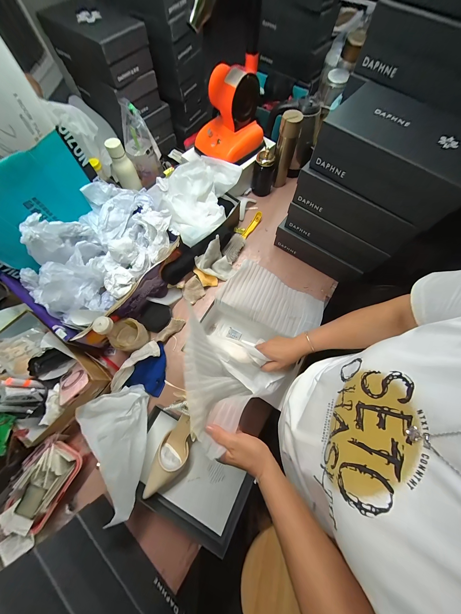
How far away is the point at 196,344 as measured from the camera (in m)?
0.401

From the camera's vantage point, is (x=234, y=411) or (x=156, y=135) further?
(x=156, y=135)

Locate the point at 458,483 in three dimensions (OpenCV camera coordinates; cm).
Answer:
(16.4, 12.6, 15.0)

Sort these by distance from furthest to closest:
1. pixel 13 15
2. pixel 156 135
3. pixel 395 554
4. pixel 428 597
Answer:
pixel 13 15
pixel 156 135
pixel 395 554
pixel 428 597

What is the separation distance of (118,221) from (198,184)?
272 millimetres

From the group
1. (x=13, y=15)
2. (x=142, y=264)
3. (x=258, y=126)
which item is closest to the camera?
(x=142, y=264)

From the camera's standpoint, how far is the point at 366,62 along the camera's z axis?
1.491ft

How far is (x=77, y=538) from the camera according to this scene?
40.4cm

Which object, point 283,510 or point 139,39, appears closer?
point 283,510

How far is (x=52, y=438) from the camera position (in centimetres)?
50.3

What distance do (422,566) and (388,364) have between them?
0.497ft

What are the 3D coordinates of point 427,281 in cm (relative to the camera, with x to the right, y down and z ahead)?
(28.0, -3.7, 29.9)

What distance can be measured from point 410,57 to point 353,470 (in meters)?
0.698

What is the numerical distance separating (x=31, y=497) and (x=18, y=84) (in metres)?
0.839

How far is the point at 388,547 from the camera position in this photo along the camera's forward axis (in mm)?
164

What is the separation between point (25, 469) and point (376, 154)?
3.201 ft

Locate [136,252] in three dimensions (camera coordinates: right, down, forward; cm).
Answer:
(-27.3, -15.8, 60.8)

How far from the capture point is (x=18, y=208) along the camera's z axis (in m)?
0.493

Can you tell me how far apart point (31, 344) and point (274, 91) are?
1.234 meters

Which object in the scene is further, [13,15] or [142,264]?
[13,15]

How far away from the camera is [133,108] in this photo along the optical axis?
1.966 ft

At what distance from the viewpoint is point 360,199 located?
18.45 inches

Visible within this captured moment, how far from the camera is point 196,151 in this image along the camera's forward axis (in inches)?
29.39
